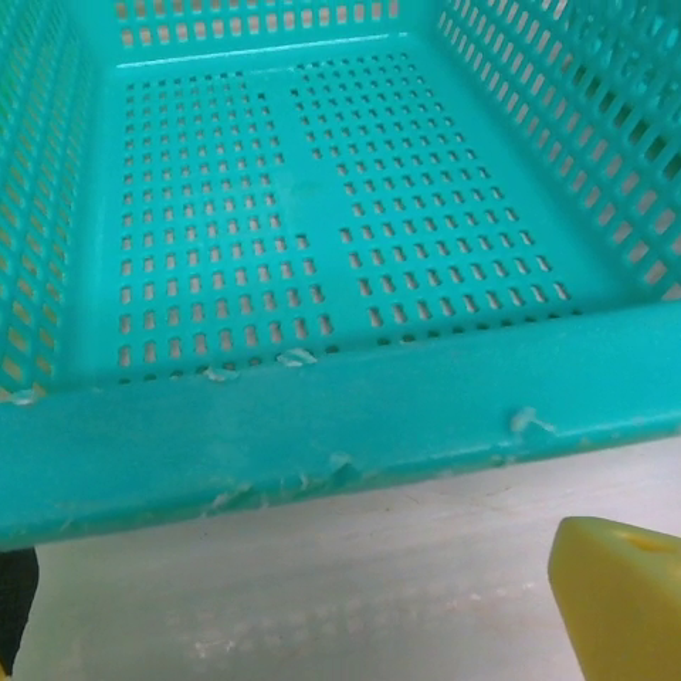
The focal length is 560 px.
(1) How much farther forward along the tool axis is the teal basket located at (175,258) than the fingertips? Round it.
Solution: 15 cm
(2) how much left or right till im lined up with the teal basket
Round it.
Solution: left: 5 cm
